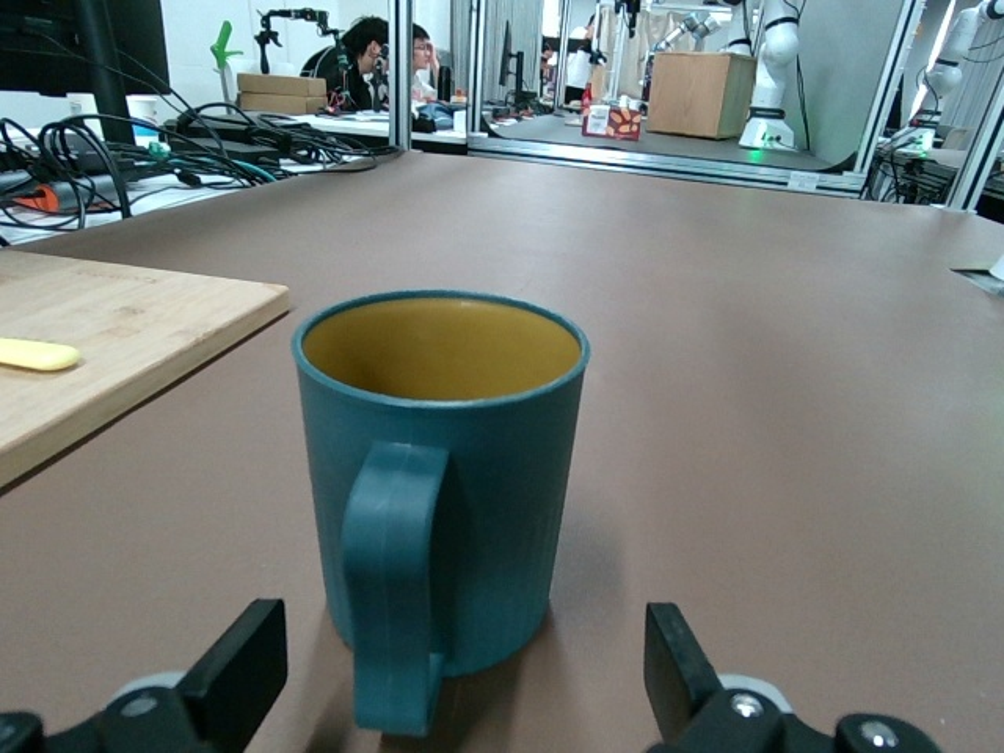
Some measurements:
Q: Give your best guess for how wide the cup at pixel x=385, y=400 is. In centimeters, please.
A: roughly 7.0 centimeters
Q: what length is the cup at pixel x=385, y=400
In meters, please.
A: roughly 0.118 meters
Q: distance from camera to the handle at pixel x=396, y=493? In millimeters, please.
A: roughly 125 millimeters
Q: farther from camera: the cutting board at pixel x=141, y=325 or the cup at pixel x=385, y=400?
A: the cutting board
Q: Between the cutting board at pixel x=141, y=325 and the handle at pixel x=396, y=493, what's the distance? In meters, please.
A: roughly 0.307 meters
